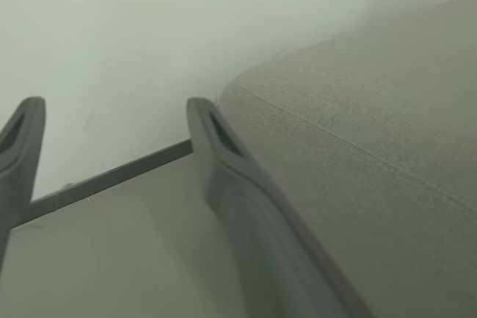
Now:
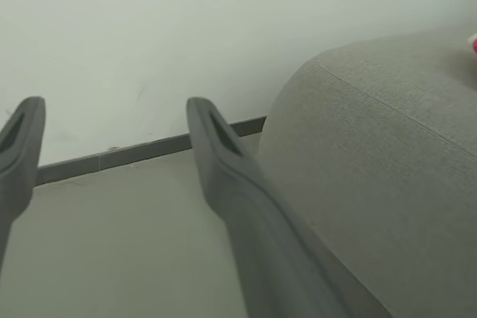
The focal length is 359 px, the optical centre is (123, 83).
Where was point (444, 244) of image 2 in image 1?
[361, 238]
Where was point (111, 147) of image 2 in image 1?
[66, 185]
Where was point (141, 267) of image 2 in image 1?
[106, 301]
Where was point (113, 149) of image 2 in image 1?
[68, 186]
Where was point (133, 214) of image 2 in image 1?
[94, 249]
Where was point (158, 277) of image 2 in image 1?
[124, 309]
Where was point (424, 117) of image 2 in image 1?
[329, 125]
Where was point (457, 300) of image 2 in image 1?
[380, 287]
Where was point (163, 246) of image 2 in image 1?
[125, 276]
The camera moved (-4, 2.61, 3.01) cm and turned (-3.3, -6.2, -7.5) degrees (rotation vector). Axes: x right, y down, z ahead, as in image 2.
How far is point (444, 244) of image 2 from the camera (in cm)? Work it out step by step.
In image 1: (361, 238)
Lens distortion: too large to triangulate
Depth by eye ≈ 35.5 cm
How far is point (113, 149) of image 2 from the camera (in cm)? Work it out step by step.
In image 1: (68, 186)
Lens distortion: small
Without the rotation = (68, 186) rotated by (3.3, 6.2, 7.5) degrees = (96, 158)
Disparity in x = 96 - 113 = -17 px
Pixels from centre = 96 - 123 = -27 px
Depth = (focal length * move right - pixels from centre * move ahead) / disparity = (359 * (-4) - (-27) * 3.01) / (-17) = (-1436 - (-81.27)) / (-17) = -1354.73 / (-17) = 79.7 cm
